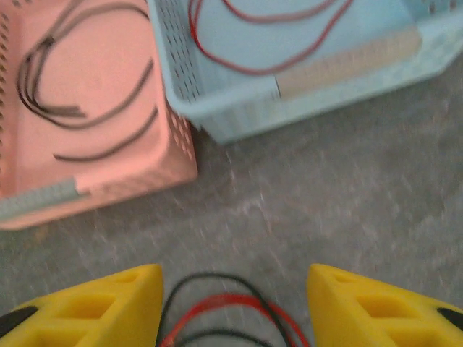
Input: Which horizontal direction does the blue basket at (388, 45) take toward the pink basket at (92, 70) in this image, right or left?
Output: left
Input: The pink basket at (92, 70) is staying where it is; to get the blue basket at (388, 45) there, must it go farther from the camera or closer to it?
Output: farther
